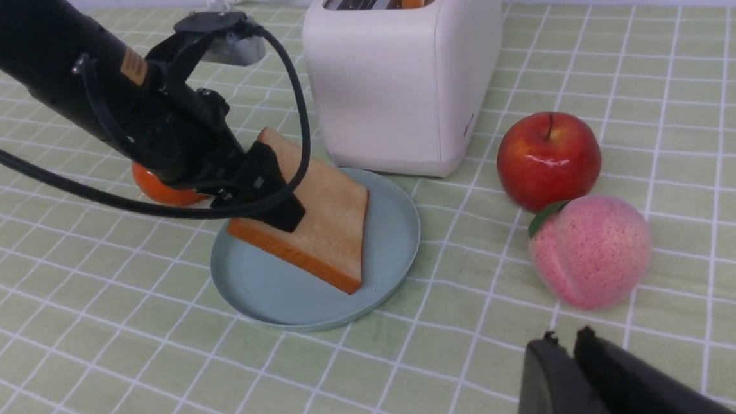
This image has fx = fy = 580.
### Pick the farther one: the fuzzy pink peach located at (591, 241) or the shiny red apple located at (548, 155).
The shiny red apple is deeper.

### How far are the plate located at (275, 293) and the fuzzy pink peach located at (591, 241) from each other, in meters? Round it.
About 0.25 meters.

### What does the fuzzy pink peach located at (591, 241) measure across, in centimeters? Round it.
roughly 8 centimeters

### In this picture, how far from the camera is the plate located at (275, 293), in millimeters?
Approximately 503 millimeters.

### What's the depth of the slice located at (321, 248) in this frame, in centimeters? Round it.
Maybe 47 centimeters.

